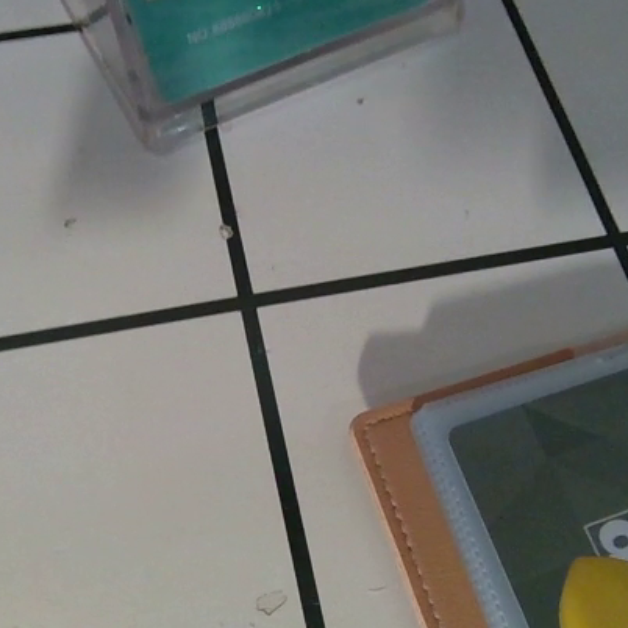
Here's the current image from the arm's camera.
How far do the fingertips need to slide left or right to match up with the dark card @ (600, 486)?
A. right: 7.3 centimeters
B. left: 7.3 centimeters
A
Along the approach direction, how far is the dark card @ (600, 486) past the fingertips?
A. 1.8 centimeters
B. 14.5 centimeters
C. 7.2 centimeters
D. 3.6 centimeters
D
